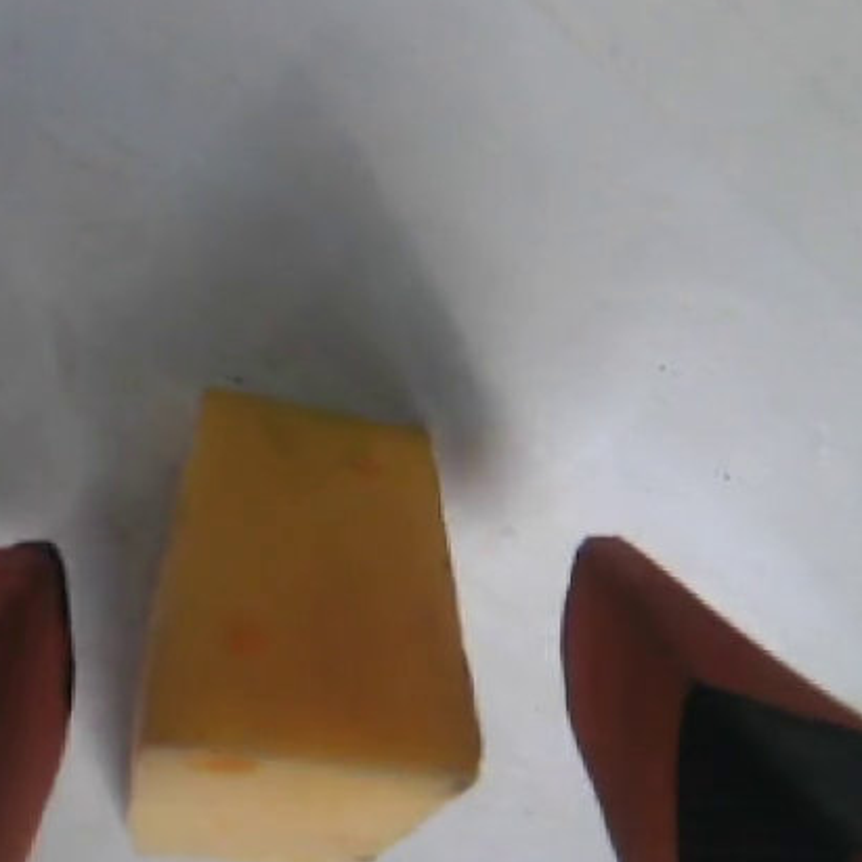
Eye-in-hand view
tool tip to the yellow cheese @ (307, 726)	2 centimetres
